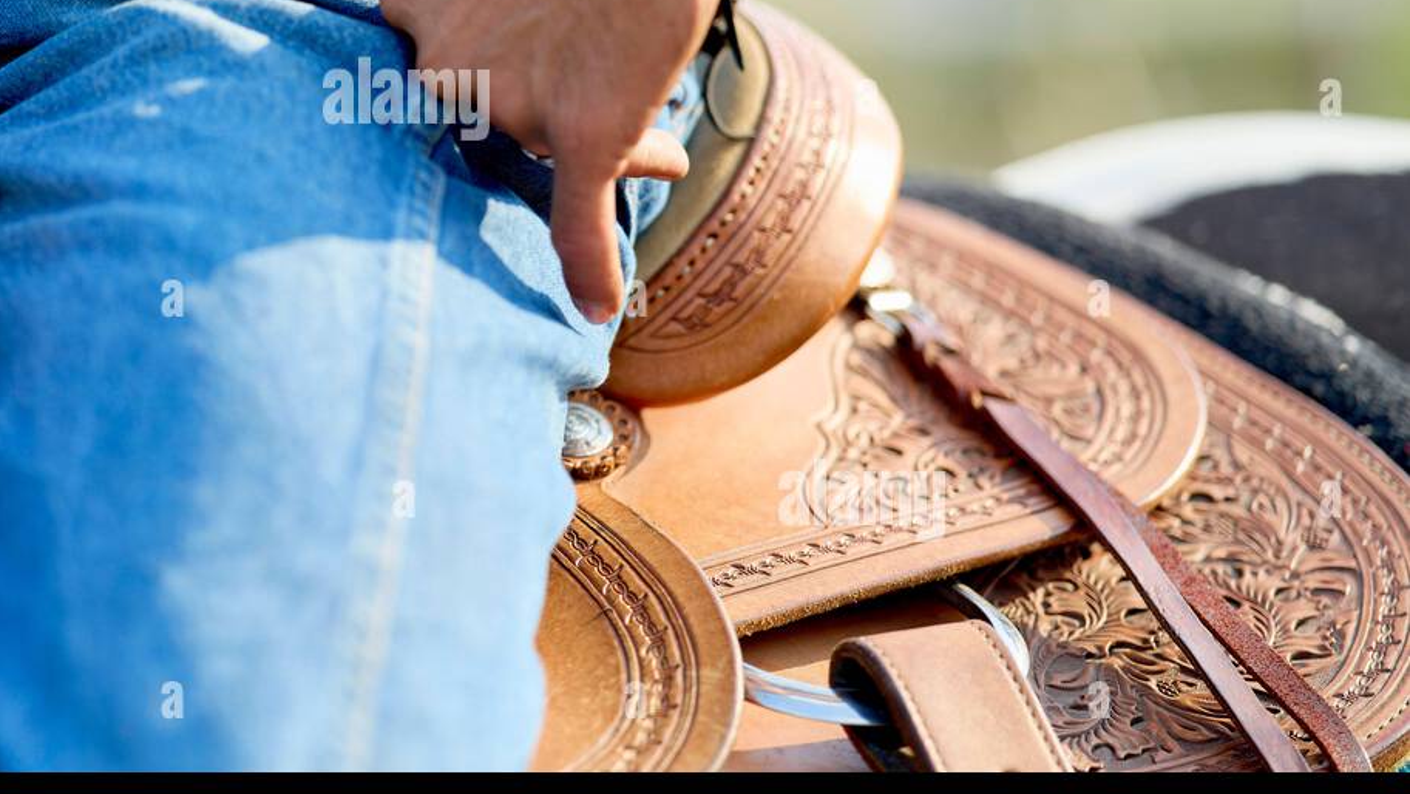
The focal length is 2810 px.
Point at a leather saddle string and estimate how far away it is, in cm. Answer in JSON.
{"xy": [1151, 567], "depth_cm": 104.2}
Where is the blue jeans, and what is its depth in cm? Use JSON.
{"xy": [179, 240], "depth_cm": 86.6}
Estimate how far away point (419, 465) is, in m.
0.852
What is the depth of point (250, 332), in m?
0.851
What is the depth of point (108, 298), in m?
0.863
